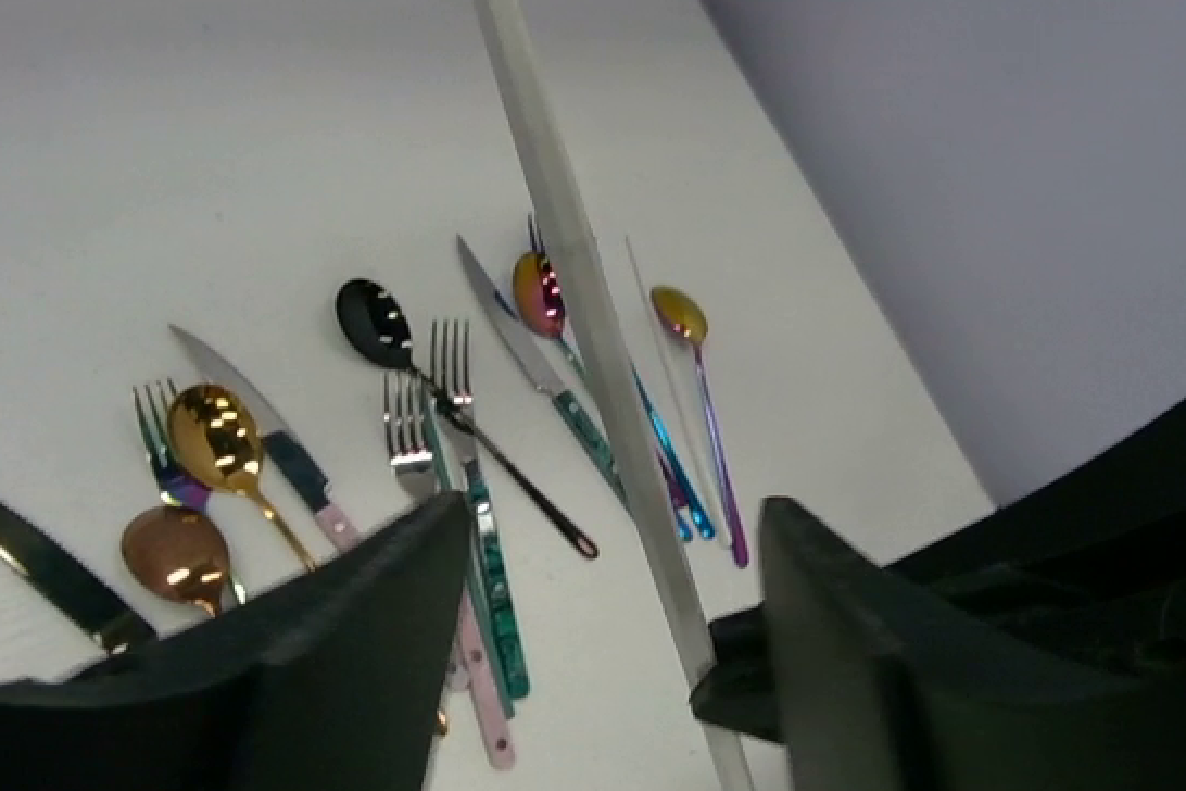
**If you removed whichever of the black knife at (33,555) or the small iridescent spoon at (680,314) is further left in the image, which would remain?**
the small iridescent spoon

**Suppose the small iridescent spoon at (680,314) is pushed on its left side, camera view. Does it slide toward the gold spoon at (172,544)?**
no

**Does moving the gold spoon at (172,544) to the image centre require increasing its x-coordinate?**
yes

**Is the black knife at (33,555) neither right of the centre nor in the exact middle of the photo?**
yes

